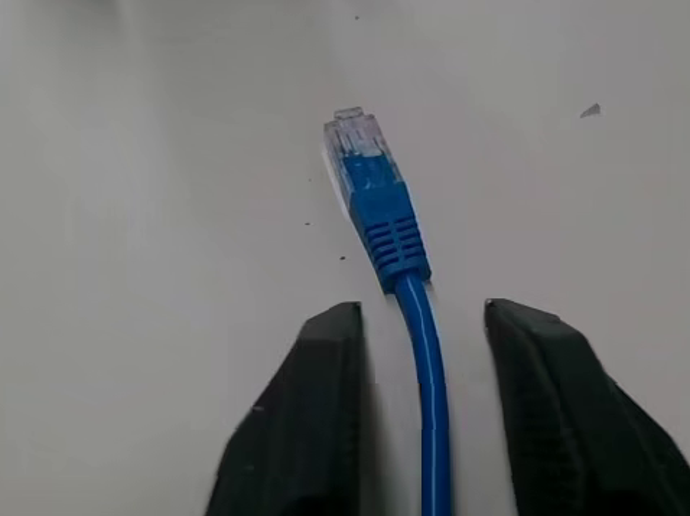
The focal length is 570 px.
### How much distance separates the camera from the spot at pixel (520, 257)?
[A] 113 millimetres
[B] 78 millimetres
A

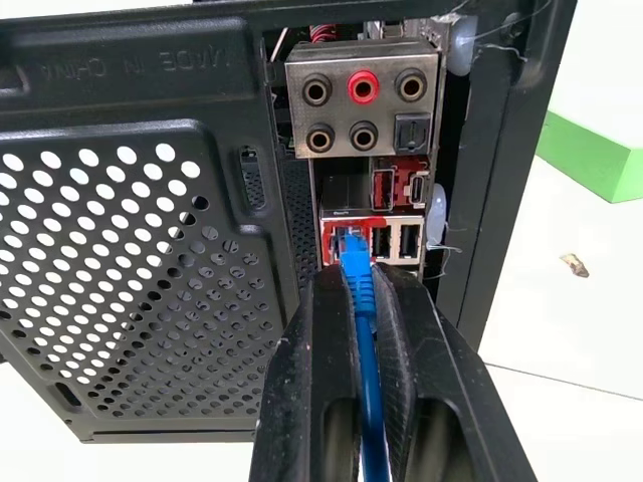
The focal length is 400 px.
### How much distance separates the camera from the black computer tower at (151, 251)?
[A] 124 millimetres
[B] 66 millimetres
[C] 35 millimetres
A

